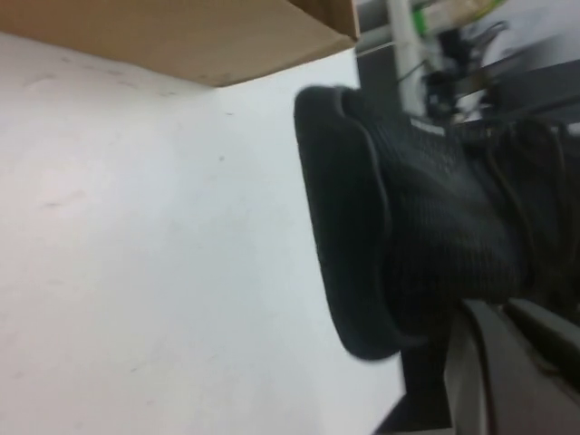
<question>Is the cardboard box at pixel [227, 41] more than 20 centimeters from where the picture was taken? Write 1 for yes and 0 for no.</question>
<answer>1</answer>
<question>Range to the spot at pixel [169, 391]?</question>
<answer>Along the camera's viewing axis, the spot at pixel [169, 391] is 35.8 centimeters out.</answer>
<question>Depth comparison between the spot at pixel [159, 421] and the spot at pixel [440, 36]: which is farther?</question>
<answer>Of the spot at pixel [159, 421] and the spot at pixel [440, 36], the camera is farther from the spot at pixel [440, 36].</answer>
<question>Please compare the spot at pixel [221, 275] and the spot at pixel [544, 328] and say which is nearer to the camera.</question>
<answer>Depth-wise, of the spot at pixel [221, 275] and the spot at pixel [544, 328], the nearer is the spot at pixel [544, 328].</answer>
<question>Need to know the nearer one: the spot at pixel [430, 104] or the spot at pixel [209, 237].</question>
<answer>Of the spot at pixel [430, 104] and the spot at pixel [209, 237], nearest the camera position is the spot at pixel [209, 237].</answer>
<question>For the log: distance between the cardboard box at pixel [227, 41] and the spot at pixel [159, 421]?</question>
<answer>Straight-line distance, the cardboard box at pixel [227, 41] to the spot at pixel [159, 421]: 24.3 centimeters.</answer>
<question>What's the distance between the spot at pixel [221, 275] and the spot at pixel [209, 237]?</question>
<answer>The straight-line distance between the spot at pixel [221, 275] and the spot at pixel [209, 237] is 3.1 centimeters.</answer>
